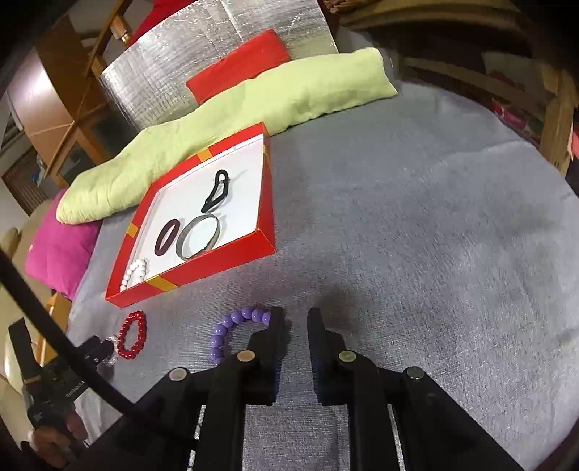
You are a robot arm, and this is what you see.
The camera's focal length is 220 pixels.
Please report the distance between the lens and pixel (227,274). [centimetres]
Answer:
19.4 centimetres
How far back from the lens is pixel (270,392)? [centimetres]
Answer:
6.6 centimetres
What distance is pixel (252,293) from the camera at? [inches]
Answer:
6.8 inches
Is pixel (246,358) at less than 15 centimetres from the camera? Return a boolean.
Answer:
true
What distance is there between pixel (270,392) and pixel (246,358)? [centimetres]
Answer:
1.6 centimetres
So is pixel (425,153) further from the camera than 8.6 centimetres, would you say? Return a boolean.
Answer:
true
